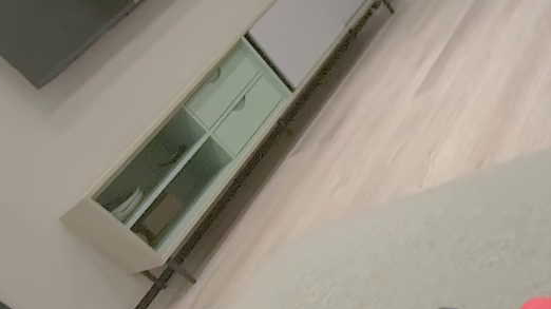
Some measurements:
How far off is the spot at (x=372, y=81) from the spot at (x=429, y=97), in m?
~0.632 metres

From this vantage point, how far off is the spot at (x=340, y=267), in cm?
42.1 centimetres, roughly.

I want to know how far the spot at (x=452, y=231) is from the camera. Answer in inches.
The spot at (x=452, y=231) sits about 13.5 inches away.

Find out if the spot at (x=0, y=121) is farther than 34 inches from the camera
Yes.

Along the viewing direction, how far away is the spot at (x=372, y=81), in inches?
Its depth is about 90.2 inches.

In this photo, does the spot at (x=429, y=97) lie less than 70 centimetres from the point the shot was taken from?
No.

